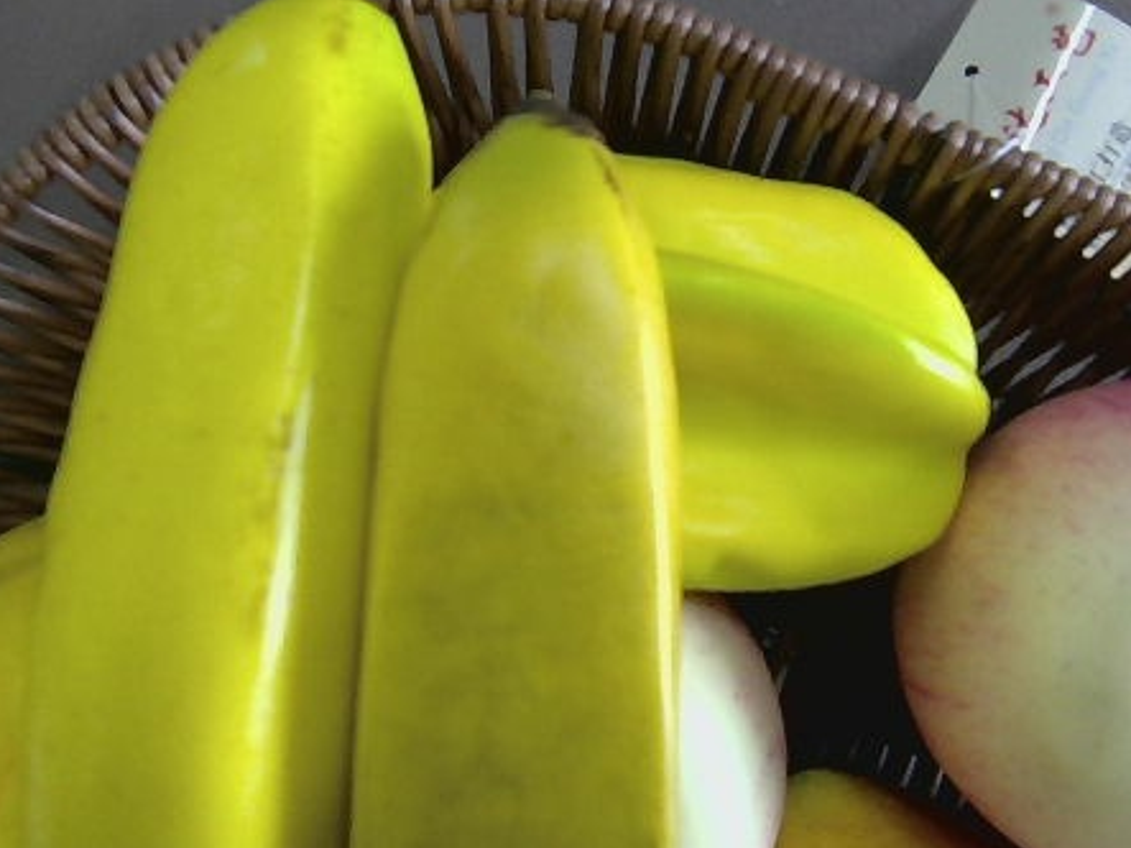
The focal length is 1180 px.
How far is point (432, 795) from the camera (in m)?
0.131
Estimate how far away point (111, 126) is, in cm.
19.7
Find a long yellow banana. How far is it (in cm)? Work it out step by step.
Pixel: (514, 826)
Opposite edges: (372, 565), (678, 571)
Size in pixels = √((678 − 372)² + (571 − 565)²) = 306 px
Actual size ≈ 3.5 cm
Depth = focal length × actual size ÷ size in pixels = 1180 × 3.5 ÷ 306 = 13.5 cm
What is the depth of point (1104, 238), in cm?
19.4
